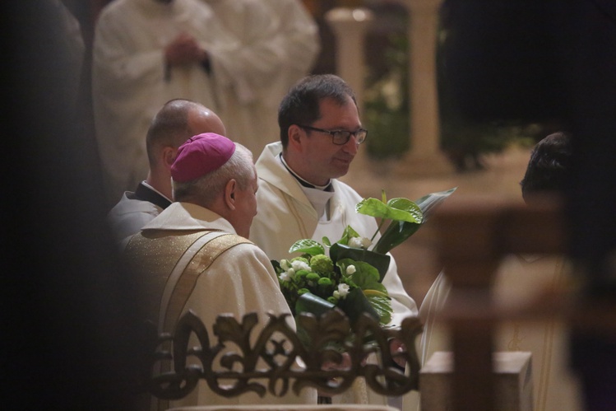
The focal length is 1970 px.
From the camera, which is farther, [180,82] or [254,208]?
[180,82]

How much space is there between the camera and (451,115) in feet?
12.0

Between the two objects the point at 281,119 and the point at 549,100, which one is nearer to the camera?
the point at 549,100

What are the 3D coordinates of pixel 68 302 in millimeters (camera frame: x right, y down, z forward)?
(-499, 202, 4098)

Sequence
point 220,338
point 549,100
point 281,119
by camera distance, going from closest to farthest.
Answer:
point 549,100 → point 220,338 → point 281,119

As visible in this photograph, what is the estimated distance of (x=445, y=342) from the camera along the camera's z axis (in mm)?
7625

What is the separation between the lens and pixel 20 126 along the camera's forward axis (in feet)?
12.7

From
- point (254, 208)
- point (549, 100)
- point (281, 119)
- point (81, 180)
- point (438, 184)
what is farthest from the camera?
point (438, 184)

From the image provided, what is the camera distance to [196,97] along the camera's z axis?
15422 millimetres

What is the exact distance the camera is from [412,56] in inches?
903

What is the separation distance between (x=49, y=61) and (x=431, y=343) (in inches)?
162

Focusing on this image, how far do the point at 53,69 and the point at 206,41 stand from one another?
11896 millimetres

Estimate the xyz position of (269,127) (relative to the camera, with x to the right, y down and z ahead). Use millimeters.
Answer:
(-322, -650, 16375)

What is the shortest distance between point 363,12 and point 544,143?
1626 cm

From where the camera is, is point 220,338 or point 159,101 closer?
point 220,338

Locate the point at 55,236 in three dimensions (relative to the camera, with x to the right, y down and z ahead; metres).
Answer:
(-0.52, 0.06, 4.02)

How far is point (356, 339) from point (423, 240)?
4871 millimetres

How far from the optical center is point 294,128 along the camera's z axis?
9.28 metres

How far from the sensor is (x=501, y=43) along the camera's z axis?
11.0ft

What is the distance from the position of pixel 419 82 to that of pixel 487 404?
18985mm

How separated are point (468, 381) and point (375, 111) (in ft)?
66.0

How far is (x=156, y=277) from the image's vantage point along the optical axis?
6633mm

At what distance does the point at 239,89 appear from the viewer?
15797 millimetres
